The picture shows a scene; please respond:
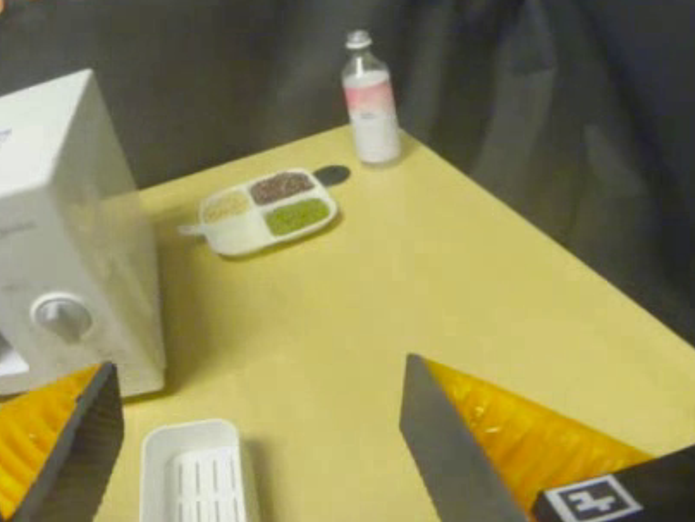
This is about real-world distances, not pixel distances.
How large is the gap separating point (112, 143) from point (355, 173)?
0.319 metres

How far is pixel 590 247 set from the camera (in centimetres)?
103.5

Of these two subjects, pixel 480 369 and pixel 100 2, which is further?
pixel 100 2

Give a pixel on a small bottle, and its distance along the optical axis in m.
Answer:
(369, 100), 0.658 m

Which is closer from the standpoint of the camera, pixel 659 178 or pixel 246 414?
pixel 246 414

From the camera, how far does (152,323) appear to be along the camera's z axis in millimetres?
476

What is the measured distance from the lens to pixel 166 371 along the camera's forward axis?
19.08 inches

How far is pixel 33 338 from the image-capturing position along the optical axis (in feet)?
1.222

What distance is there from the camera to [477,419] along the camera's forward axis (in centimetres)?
12.3

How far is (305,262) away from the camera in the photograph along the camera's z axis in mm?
589

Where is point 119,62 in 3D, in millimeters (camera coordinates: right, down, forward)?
(-309, -300, 660)

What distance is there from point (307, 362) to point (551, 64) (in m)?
0.732

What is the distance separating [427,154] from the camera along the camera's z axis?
0.727 meters

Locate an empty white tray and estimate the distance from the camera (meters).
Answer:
[202,505], 0.353 meters

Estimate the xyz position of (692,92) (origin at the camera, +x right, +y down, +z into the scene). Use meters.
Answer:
(0.522, -0.236, 0.662)

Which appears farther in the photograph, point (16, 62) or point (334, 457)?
point (16, 62)

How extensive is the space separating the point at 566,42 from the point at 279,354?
2.455 ft

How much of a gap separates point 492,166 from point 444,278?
0.535 metres

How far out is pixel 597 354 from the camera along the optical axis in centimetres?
41.0
